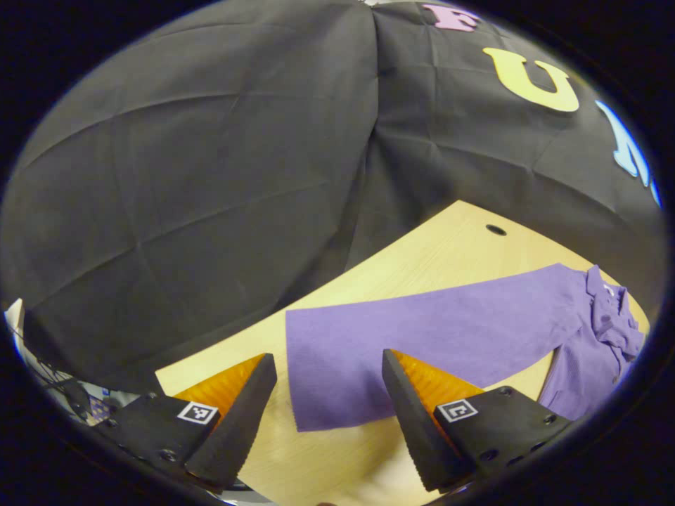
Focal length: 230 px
| nearer to lens (point (224,161) / point (475,191)) | point (224,161) |
| closer to viewer the bench at (442,246) vs the flat purple sleeve at (435,338) | the flat purple sleeve |
| less depth (point (275,247) vs point (493,318)) | point (493,318) |
| the flat purple sleeve at (435,338)–the bench at (442,246) distance | 21.6 centimetres |
| point (365,393) depth (from camera) | 15.0 centimetres |
| viewer distance to point (298,381) | 15.7 centimetres |
